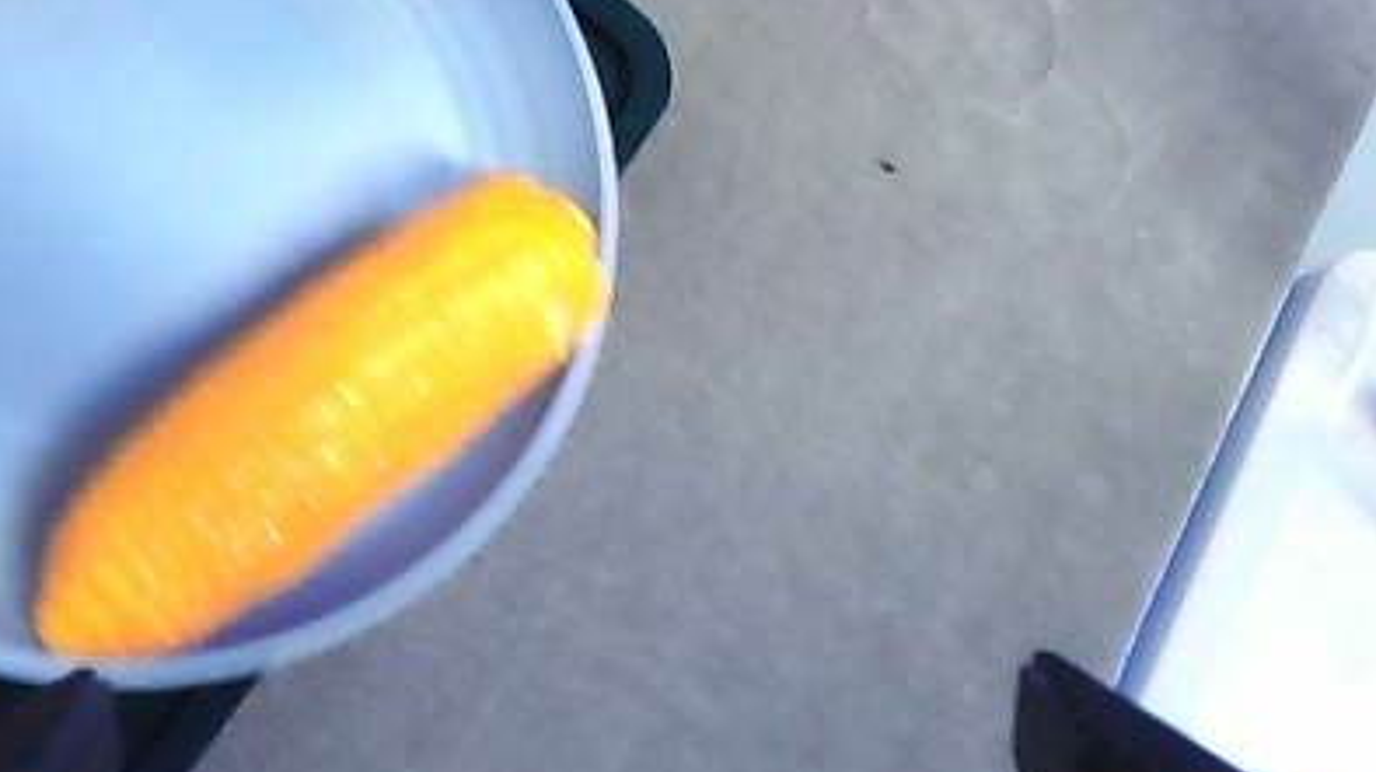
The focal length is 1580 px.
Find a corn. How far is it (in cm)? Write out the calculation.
Pixel: (340, 399)
Edge pixels: (44, 641), (577, 206)
Apparent size = √((577 − 44)² + (641 − 206)²) = 688 px
Physical size ≈ 14.8 cm
Depth = focal length × physical size / apparent size = 1580 × 14.8 / 688 = 34.0 cm
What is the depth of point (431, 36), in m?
0.393
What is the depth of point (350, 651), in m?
0.379
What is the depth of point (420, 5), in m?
0.391
